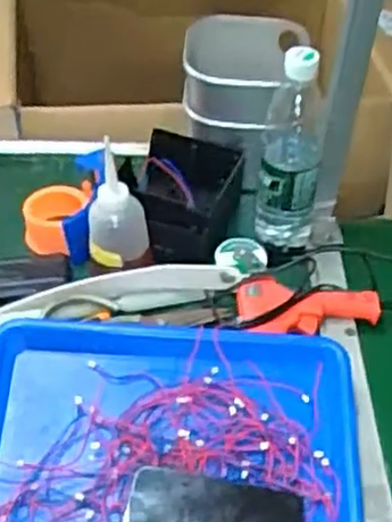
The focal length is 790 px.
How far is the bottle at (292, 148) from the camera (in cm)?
84.5
